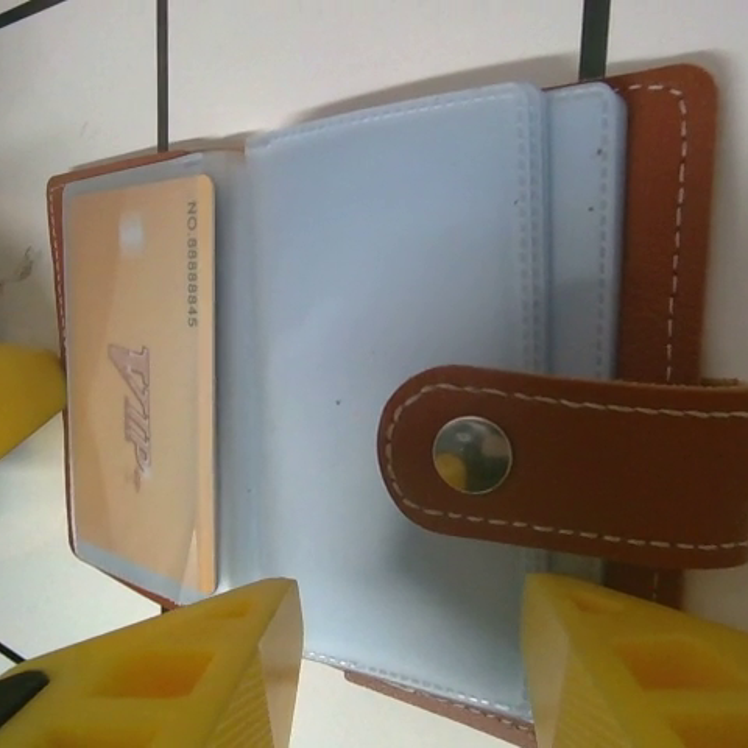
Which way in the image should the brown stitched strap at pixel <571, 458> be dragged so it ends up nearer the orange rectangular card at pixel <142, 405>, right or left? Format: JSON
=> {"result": "left"}
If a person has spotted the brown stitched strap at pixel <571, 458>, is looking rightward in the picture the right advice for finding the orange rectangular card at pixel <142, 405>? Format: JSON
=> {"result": "no"}
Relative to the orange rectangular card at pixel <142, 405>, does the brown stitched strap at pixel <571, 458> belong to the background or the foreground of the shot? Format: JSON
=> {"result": "the foreground"}
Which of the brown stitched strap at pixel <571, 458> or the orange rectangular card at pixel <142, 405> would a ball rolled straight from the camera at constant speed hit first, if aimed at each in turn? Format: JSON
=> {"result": "the brown stitched strap"}
